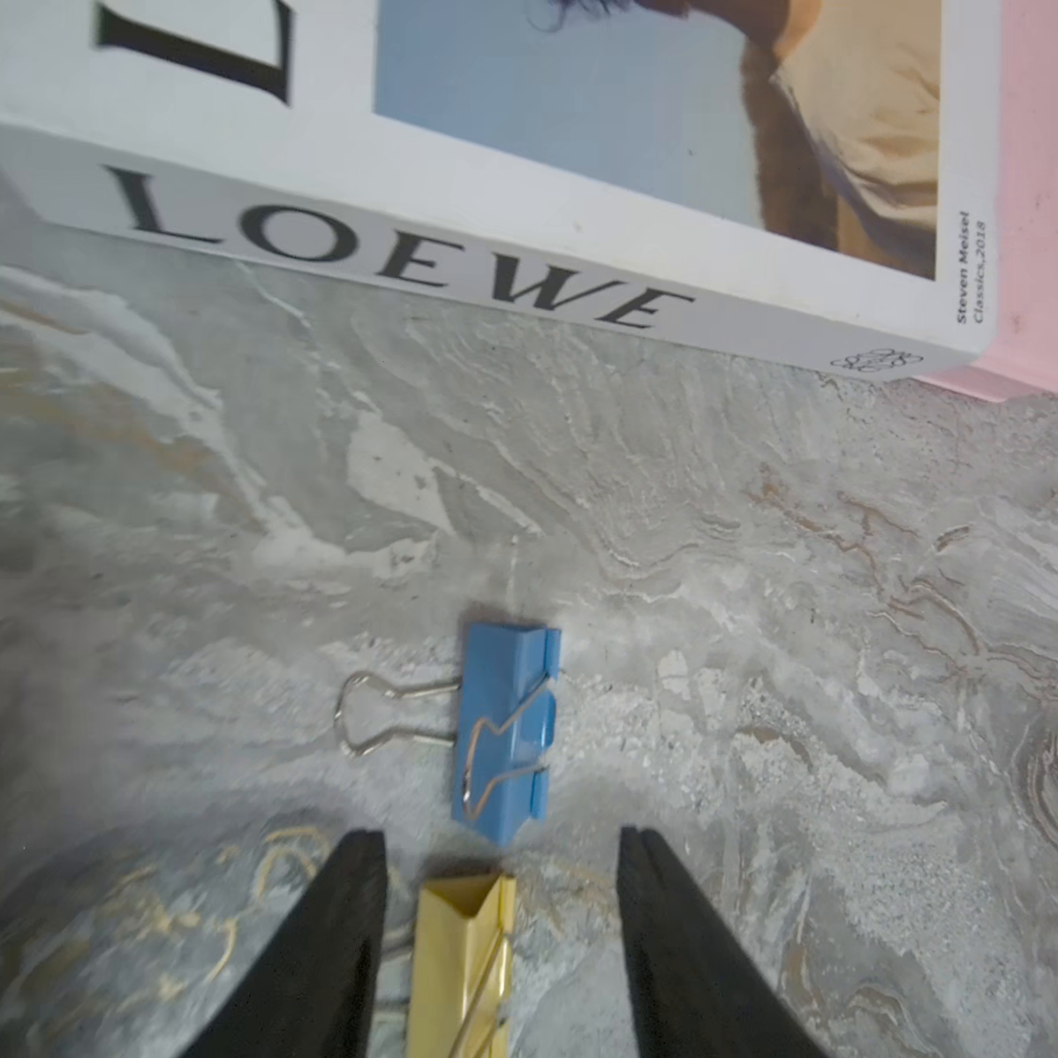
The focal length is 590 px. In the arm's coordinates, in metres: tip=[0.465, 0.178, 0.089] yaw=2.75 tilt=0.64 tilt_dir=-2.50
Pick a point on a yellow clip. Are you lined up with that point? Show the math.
Yellow clip: at (467, 910)
Where the gripper would land if lowered straight down: (414, 736)
Gap right in the image ≈ 0.012 m
Gap up in the image ≈ -0.039 m
Image right, in the arm's axes = (cos(yaw), sin(yaw)) = (cos(2.75), sin(2.75)) = (-0.924, 0.382)
Image up, in the arm's axes = (-sin(yaw), cos(yaw)) = (-0.382, -0.924)
Move = gap right × image right + gap up × image up = 0.012 × (-0.924, 0.382) + (-0.039) × (-0.382, -0.924) = (0.004, 0.041) m
Goal = tip + move = (0.465, 0.178) + (0.004, 0.041) = (0.469, 0.219) m
Length of the move = √(0.004² + 0.041²) = 0.041 m
Lined up (within 0.02 m)? 0.041 ≥ 0.02, so no
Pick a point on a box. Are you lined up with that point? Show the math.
Box: at (714, 174)
Where the gripper would land if lowered straight down: (414, 736)
Gap right in the image ≈ 0.069 m
Gap up in the image ≈ 0.142 m
Image right, in the arm's axes = (cos(yaw), sin(yaw)) = (cos(2.75), sin(2.75)) = (-0.924, 0.382)
Image up, in the arm's axes = (-sin(yaw), cos(yaw)) = (-0.382, -0.924)
Move = gap right × image right + gap up × image up = 0.069 × (-0.924, 0.382) + 0.142 × (-0.382, -0.924) = (-0.118, -0.105) m
Goal = tip + move = (0.465, 0.178) + (-0.118, -0.105) = (0.347, 0.073) m
Length of the move = √((-0.118)² + (-0.105)²) = 0.158 m
Lined up (within 0.02 m)? 0.158 ≥ 0.02, so no
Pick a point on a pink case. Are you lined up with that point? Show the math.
Pink case: at (1050, 126)
Where the gripper would land if lowered straight down: (414, 736)
Gap right in the image ≈ 0.239 m
Gap up in the image ≈ 0.205 m
Image right, in the arm's axes = (cos(yaw), sin(yaw)) = (cos(2.75), sin(2.75)) = (-0.924, 0.382)
Image up, in the arm's axes = (-sin(yaw), cos(yaw)) = (-0.382, -0.924)
Move = gap right × image right + gap up × image up = 0.239 × (-0.924, 0.382) + 0.205 × (-0.382, -0.924) = (-0.299, -0.098) m
Goal = tip + move = (0.465, 0.178) + (-0.299, -0.098) = (0.166, 0.080) m
Length of the move = √((-0.299)² + (-0.098)²) = 0.315 m
Lined up (within 0.02 m)? 0.315 ≥ 0.02, so no
